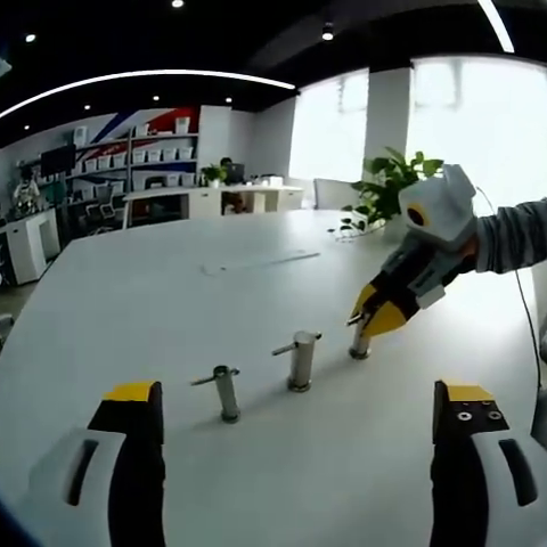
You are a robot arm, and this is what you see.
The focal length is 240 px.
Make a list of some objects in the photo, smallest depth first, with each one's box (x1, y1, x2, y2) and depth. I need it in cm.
- green potted plant: [340, 147, 443, 239]; 80.5 cm
- gray mesh chair: [315, 179, 360, 210]; 174.6 cm
- white desk: [123, 185, 303, 229]; 265.7 cm
- green potted plant: [201, 164, 227, 188]; 303.9 cm
- white storage bin: [97, 155, 112, 170]; 331.9 cm
- white storage bin: [113, 153, 126, 168]; 350.2 cm
- black monitor: [224, 163, 245, 185]; 353.0 cm
- white storage bin: [132, 149, 146, 164]; 371.7 cm
- white storage bin: [147, 148, 161, 162]; 388.2 cm
- white storage bin: [175, 117, 190, 134]; 398.7 cm
- white storage bin: [162, 148, 177, 162]; 407.0 cm
- white storage bin: [181, 173, 195, 187]; 448.1 cm

